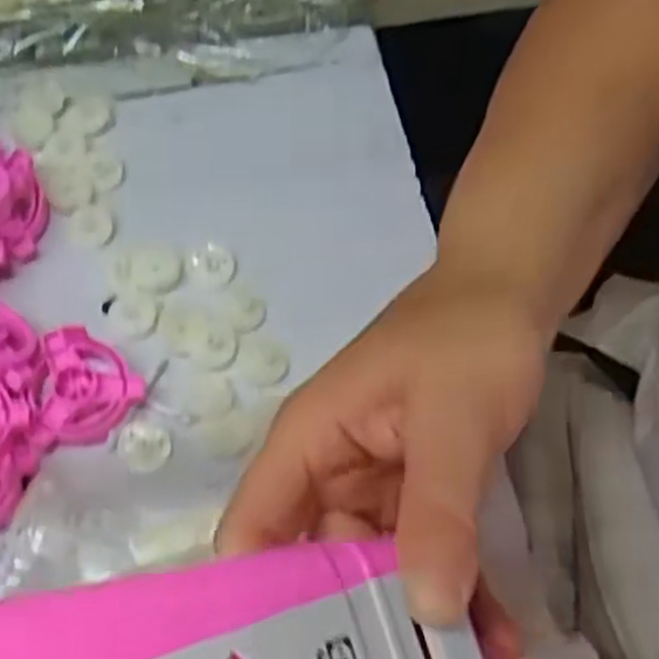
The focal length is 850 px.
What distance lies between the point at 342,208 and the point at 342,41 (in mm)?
105

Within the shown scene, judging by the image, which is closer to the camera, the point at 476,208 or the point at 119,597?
the point at 119,597

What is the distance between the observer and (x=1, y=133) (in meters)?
0.44

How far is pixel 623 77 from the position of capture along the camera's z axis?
0.34m

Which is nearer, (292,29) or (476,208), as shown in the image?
(476,208)

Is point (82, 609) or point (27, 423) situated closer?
point (82, 609)

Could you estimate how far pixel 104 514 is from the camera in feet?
1.16

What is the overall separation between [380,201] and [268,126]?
0.245 feet

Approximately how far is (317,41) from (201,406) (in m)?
0.23

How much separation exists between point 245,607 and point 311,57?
0.36 m

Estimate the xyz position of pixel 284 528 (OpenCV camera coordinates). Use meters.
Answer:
(-0.013, 0.056, 0.233)

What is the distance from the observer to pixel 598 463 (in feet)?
1.40

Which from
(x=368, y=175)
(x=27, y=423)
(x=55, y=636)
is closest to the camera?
(x=55, y=636)

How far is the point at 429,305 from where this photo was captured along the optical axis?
0.26 m

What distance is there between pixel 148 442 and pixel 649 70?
0.25 meters

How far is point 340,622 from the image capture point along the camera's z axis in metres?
0.21

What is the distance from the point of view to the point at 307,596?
8.30 inches

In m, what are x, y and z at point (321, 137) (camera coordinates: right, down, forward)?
(-0.006, -0.103, 0.467)

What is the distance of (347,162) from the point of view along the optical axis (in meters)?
0.46

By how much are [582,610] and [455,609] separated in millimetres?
231

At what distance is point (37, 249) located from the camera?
41.7 centimetres

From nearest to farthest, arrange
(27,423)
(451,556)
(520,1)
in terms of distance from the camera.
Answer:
1. (451,556)
2. (27,423)
3. (520,1)

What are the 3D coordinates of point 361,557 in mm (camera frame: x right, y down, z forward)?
(8, 62, 230)
